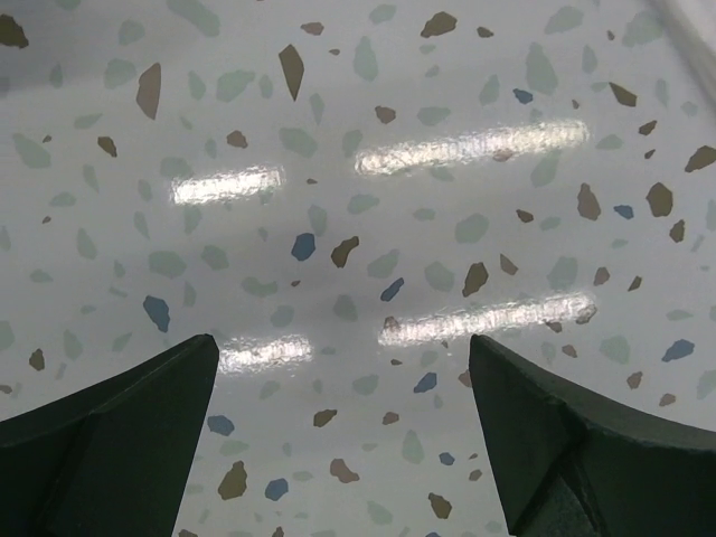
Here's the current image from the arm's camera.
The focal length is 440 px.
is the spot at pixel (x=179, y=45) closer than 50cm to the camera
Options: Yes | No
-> Yes
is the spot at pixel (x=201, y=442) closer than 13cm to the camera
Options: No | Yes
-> No
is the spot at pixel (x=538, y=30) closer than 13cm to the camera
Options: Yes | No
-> No
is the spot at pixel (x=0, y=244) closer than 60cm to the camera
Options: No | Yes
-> Yes
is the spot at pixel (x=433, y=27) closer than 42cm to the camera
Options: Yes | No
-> Yes
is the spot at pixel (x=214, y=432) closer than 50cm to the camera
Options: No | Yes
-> Yes
